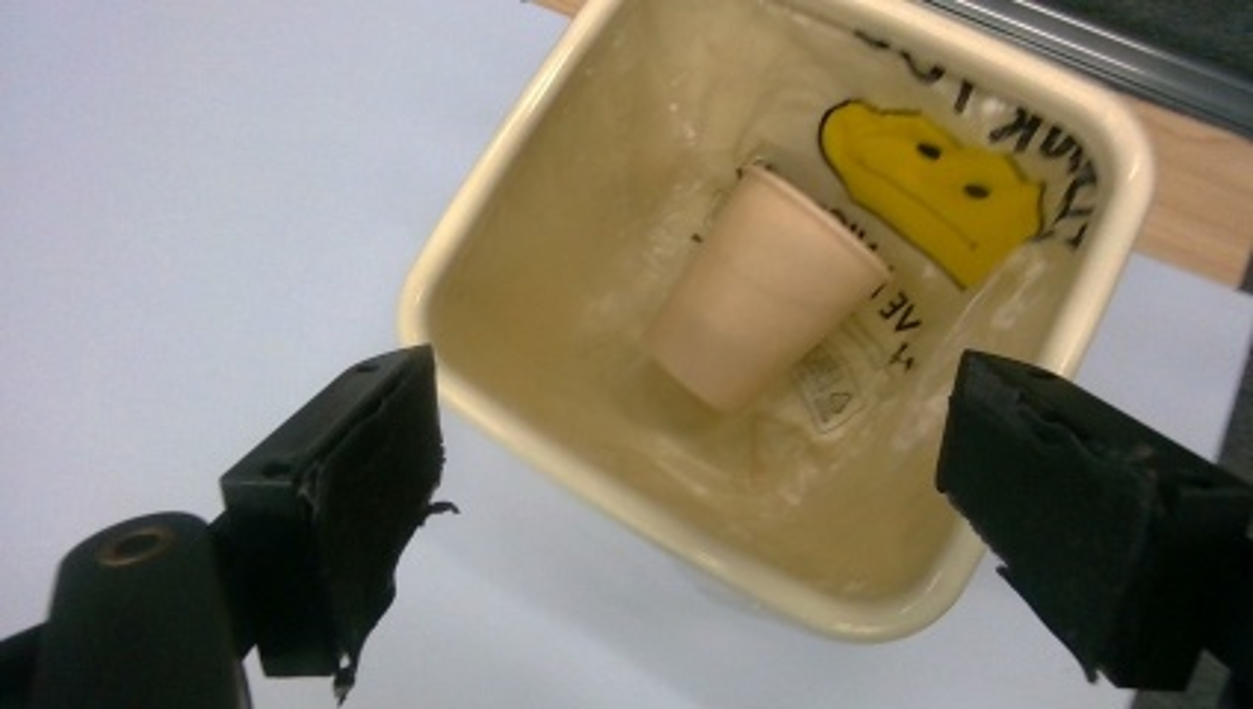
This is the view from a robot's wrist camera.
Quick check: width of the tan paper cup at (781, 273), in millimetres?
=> approximately 57 mm
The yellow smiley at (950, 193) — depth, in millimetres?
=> approximately 220 mm
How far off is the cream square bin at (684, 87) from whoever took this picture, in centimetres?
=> approximately 24.3 cm
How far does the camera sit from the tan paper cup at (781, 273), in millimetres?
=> approximately 232 mm
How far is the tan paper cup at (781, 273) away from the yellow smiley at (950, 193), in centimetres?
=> approximately 6.2 cm
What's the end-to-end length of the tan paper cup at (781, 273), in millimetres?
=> approximately 83 mm
